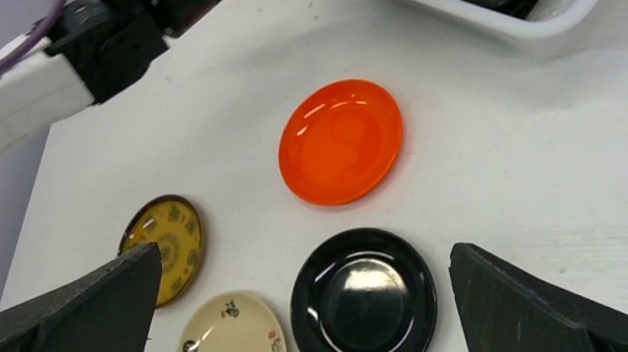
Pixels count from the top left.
The orange plate appears at a camera distance of 21.3 inches.
Side to side, the width of the orange plate is about 5.9 inches.
